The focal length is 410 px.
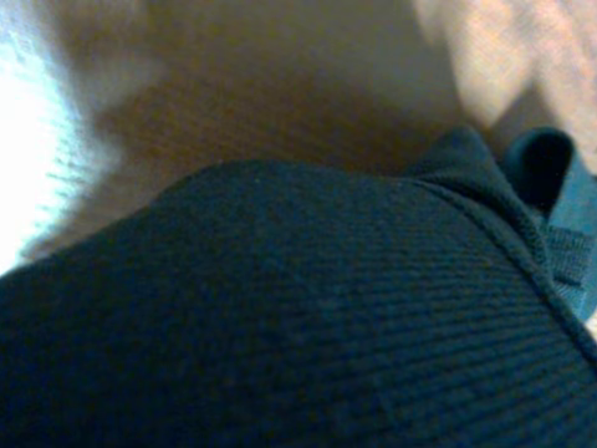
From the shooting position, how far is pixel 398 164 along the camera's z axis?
19.1 cm

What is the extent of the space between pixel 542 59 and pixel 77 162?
212mm

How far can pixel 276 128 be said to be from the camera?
0.156 meters

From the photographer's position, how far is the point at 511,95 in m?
0.200

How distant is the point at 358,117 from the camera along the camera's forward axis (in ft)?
0.554

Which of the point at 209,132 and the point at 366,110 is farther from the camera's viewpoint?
the point at 366,110

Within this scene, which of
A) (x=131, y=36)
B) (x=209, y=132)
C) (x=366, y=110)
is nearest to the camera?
(x=131, y=36)

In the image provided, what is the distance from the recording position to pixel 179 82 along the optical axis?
0.438 ft

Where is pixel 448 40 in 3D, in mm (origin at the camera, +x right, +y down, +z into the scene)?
(63, -77, 169)

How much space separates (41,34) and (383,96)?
0.122 metres

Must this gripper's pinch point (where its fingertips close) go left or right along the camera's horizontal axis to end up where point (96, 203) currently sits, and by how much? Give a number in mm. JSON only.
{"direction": "left", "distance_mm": 70}

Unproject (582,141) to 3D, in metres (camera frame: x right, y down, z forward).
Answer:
(0.173, -0.050, 0.244)

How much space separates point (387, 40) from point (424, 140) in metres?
0.052

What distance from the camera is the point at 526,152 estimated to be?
0.213 m

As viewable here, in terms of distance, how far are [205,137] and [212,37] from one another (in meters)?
0.033

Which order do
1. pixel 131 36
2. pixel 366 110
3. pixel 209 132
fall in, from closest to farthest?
pixel 131 36 → pixel 209 132 → pixel 366 110

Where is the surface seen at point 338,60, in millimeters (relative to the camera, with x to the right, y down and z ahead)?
(15, -62, 153)

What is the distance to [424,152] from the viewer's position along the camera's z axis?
0.184 meters

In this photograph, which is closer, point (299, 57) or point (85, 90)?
point (85, 90)

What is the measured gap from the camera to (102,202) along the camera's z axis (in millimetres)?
142

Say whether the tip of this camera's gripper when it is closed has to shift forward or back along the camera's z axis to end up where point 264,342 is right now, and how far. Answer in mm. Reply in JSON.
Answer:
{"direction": "back", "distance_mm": 44}

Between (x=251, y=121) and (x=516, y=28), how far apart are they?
13.0 centimetres

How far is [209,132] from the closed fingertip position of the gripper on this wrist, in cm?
8.9

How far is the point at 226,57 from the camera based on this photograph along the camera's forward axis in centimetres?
13.6

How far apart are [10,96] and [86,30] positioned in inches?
1.15

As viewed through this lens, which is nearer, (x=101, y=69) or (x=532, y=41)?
(x=101, y=69)

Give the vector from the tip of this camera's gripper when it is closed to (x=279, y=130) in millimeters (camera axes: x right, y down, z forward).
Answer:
(-6, -70, 62)
